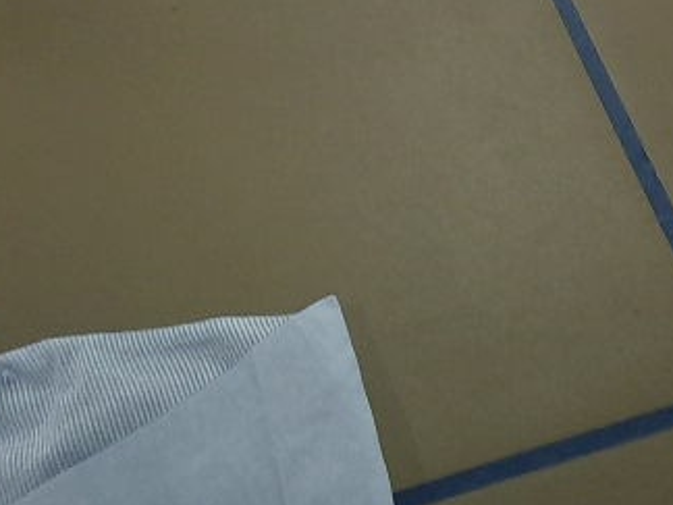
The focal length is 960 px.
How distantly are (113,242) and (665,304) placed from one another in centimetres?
28.0

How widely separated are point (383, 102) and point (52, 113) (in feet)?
0.621

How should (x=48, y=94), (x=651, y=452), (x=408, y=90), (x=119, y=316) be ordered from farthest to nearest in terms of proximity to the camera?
(x=48, y=94), (x=408, y=90), (x=119, y=316), (x=651, y=452)

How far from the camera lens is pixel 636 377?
0.430 metres

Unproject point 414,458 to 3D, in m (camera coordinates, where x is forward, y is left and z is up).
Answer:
(0.429, -0.035, -0.093)

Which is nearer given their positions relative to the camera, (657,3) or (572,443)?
(572,443)

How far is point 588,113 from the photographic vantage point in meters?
0.503

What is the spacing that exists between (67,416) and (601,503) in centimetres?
25.2

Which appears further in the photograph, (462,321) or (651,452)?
(462,321)

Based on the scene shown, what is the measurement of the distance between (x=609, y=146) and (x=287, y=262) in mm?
176

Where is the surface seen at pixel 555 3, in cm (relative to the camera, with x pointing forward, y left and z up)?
(54.2, -12.3, 14.0)

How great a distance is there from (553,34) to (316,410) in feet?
0.822

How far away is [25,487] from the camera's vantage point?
0.448 meters

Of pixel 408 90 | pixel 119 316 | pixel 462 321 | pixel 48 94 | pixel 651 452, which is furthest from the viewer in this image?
pixel 48 94

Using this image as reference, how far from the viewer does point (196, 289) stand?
1.599 feet

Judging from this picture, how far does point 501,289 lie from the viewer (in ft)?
1.515

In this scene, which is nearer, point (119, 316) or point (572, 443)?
point (572, 443)

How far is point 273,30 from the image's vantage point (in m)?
0.562

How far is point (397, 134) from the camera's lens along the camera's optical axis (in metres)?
0.515

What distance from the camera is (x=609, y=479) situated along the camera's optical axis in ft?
1.345

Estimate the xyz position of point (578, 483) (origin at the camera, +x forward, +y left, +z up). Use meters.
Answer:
(0.412, -0.105, -0.101)

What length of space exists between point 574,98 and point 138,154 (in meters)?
0.238

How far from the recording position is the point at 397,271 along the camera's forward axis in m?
0.475
